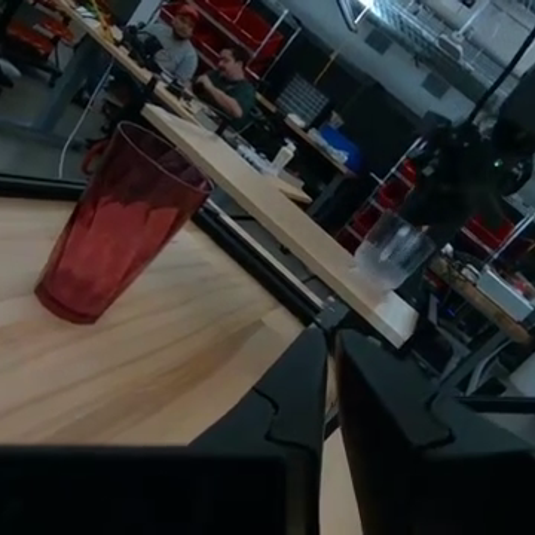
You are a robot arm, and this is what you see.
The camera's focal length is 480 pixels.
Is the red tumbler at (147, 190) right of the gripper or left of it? left
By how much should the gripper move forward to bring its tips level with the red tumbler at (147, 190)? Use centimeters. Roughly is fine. 27 cm
